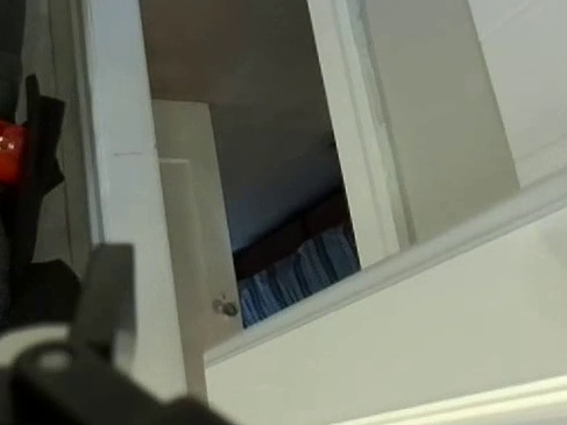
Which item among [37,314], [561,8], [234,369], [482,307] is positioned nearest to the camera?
[482,307]

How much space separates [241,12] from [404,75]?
220.9cm

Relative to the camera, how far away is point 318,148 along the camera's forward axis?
446.6cm

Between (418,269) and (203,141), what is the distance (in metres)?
3.26

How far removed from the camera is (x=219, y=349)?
49.6cm

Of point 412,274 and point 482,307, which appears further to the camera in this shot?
point 412,274

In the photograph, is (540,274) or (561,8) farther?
(561,8)

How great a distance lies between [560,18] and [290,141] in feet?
11.77

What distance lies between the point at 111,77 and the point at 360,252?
3.593 ft

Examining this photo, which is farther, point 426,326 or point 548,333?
point 426,326

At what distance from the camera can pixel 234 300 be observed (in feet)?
10.95

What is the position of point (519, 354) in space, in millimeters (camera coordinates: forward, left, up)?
(279, -74, -45)

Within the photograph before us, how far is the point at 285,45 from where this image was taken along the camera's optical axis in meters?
3.32

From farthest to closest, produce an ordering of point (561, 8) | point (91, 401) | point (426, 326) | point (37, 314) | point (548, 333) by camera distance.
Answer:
point (37, 314) → point (561, 8) → point (426, 326) → point (548, 333) → point (91, 401)

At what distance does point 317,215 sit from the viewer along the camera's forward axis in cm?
498.1

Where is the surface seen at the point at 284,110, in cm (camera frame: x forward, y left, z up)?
(391.8, 0.0, 47.2)

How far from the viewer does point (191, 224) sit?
3359 millimetres

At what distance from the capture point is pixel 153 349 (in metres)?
1.70

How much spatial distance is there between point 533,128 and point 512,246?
1.533 feet

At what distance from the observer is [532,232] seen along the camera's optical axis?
274 millimetres

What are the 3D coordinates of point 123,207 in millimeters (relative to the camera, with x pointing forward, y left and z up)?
(1769, 336, 10)

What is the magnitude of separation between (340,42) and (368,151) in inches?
5.37

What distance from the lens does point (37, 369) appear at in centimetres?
11.1
